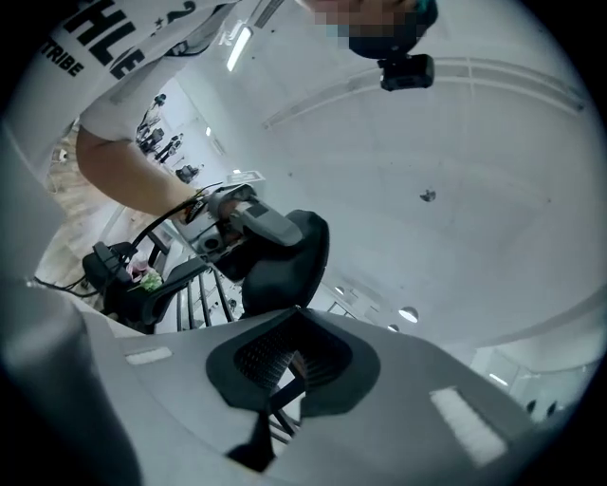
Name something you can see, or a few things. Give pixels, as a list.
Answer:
- case (287, 265)

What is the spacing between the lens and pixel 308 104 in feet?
6.97

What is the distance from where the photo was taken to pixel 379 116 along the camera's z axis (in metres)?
1.56
